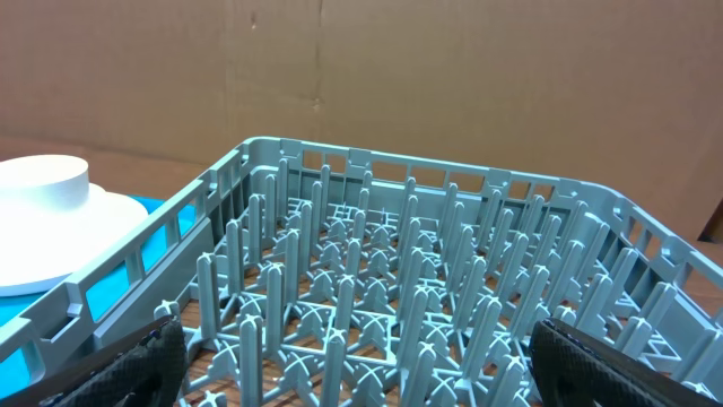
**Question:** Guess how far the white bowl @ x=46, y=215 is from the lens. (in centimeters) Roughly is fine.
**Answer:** 34 cm

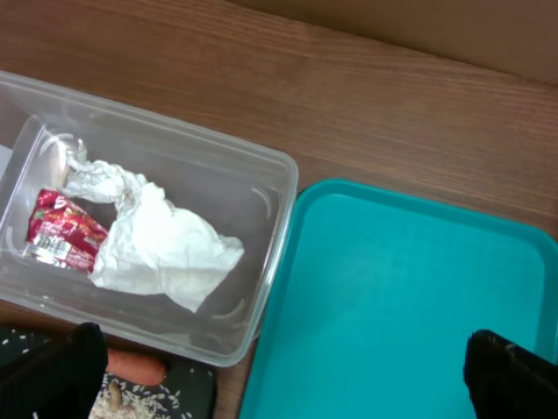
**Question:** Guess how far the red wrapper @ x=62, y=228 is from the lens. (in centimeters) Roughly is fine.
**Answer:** 38 cm

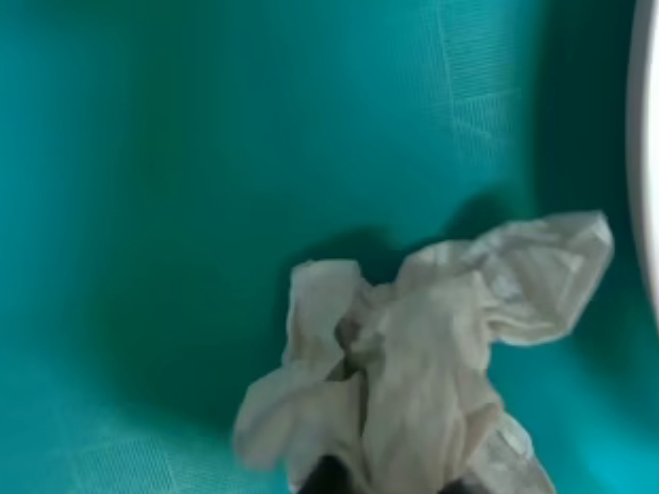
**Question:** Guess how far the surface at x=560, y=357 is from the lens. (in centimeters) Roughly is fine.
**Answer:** 10 cm

